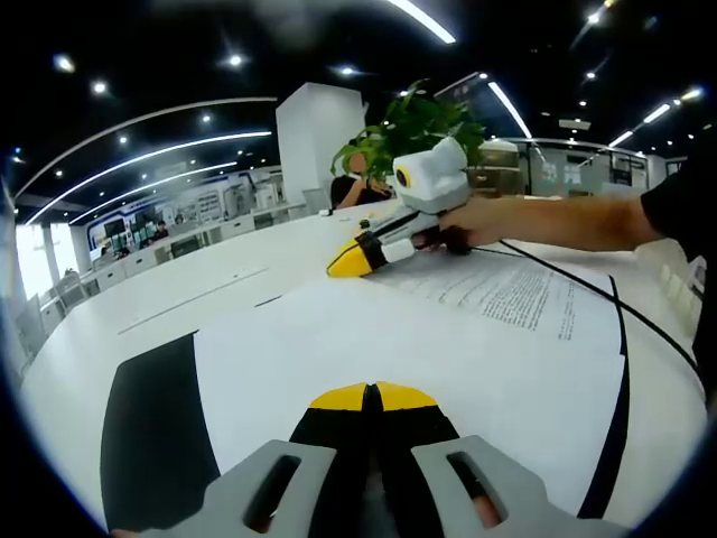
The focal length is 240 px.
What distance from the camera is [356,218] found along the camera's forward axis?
0.787 metres

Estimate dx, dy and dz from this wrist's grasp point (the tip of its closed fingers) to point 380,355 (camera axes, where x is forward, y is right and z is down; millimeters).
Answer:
(26, 10, 4)

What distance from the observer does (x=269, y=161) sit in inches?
189.16

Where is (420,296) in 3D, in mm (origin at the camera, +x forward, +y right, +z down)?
(218, 48, 21)

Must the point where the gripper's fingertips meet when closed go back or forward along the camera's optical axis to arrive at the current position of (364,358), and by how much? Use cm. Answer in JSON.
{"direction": "forward", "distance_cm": 2.5}

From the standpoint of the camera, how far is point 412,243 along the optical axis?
0.810 feet

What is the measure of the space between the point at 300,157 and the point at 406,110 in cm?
307.8

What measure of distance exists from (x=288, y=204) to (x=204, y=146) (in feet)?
10.007

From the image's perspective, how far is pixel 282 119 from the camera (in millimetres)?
3065

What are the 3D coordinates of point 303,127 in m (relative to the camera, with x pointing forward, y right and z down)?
(2.815, -0.932, -2.066)

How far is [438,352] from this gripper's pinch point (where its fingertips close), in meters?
0.052

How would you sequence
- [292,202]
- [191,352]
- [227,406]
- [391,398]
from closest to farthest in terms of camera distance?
[391,398], [227,406], [191,352], [292,202]

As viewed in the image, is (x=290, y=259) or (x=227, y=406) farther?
(x=290, y=259)

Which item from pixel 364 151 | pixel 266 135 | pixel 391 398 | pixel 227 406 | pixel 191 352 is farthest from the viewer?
pixel 266 135

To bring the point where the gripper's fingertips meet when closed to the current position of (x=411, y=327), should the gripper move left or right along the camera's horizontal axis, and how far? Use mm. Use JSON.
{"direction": "right", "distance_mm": 35}

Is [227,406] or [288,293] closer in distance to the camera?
[227,406]

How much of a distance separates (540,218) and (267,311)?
12.84 inches

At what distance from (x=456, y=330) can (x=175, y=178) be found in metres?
6.067

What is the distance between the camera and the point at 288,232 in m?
0.711

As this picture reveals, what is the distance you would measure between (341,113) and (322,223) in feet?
10.270

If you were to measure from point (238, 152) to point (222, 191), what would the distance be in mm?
970

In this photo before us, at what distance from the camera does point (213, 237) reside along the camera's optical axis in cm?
233.2

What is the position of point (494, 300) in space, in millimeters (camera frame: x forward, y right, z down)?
(185, 109, 24)

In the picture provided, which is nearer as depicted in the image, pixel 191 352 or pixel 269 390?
pixel 269 390

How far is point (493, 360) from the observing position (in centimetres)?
12.6

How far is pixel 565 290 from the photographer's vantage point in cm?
17.5

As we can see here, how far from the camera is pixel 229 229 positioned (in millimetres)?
2185
